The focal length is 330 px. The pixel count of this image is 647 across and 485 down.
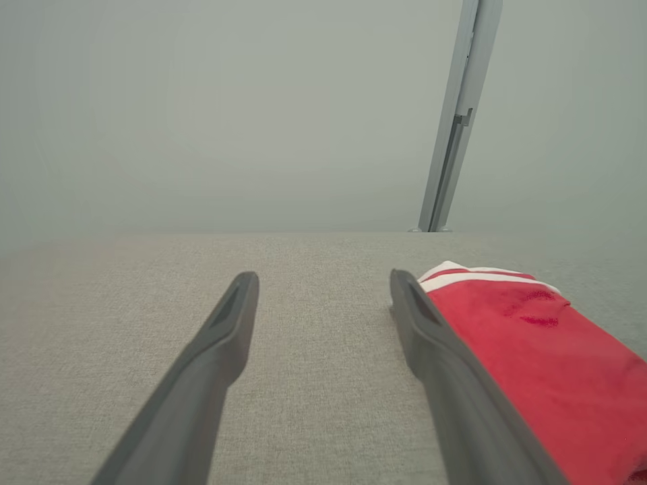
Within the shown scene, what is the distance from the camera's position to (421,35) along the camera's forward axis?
60.0cm

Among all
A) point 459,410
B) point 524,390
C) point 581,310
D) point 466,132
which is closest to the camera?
point 459,410

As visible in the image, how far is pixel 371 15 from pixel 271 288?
52.6cm

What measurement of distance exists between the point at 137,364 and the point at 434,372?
9.01 inches

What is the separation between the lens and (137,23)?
0.542 metres

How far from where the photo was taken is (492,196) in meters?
0.770

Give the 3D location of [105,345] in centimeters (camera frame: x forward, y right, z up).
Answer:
(24.6, -16.5, -7.8)

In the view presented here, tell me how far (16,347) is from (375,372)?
0.272 m

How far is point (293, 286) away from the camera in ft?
1.044

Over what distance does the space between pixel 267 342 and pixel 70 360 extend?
0.462ft

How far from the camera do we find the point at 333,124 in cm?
65.4

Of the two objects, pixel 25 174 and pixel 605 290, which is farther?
pixel 25 174

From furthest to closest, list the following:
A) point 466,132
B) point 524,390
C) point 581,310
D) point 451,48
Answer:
1. point 466,132
2. point 451,48
3. point 581,310
4. point 524,390

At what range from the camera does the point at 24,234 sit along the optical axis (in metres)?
0.677

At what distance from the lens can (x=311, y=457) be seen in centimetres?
17.7

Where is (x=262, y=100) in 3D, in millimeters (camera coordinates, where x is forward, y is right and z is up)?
(620, -112, 260)

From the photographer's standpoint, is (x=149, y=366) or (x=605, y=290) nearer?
(x=149, y=366)

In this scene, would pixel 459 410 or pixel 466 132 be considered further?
pixel 466 132

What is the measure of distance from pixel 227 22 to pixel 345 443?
63.3 centimetres

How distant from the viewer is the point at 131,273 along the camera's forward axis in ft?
1.110

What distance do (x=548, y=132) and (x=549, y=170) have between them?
9.1 centimetres

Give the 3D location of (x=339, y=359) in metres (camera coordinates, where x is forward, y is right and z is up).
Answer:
(0.237, 0.011, -0.086)

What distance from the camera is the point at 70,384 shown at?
0.215 metres
